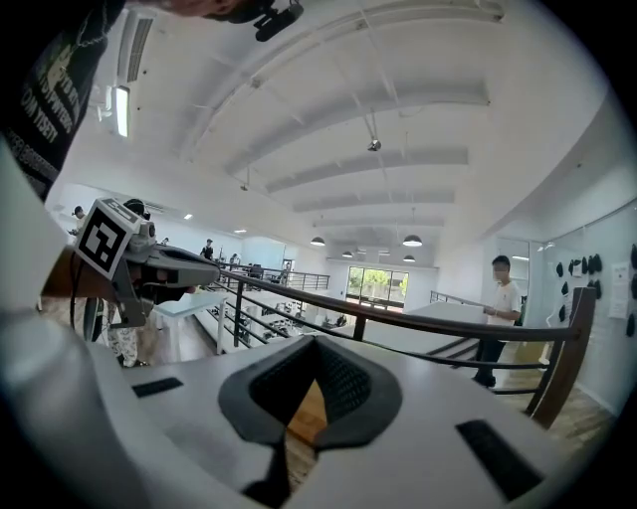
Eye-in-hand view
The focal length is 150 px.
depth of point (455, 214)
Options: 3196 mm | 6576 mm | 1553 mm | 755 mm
3196 mm
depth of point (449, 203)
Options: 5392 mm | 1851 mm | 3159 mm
3159 mm
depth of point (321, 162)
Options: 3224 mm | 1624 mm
3224 mm
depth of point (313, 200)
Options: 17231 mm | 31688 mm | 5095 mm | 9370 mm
5095 mm
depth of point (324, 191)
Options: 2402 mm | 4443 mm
4443 mm
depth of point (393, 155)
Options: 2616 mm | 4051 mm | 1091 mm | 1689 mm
2616 mm
